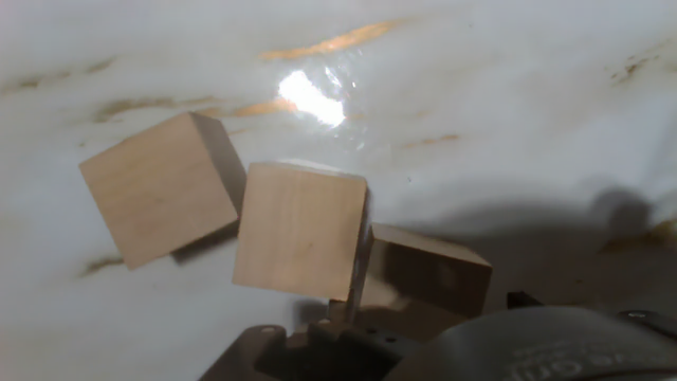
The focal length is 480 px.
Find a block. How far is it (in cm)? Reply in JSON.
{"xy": [165, 181], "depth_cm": 19.2}
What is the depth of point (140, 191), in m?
0.193
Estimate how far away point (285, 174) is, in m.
0.191
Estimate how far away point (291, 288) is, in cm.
19.4
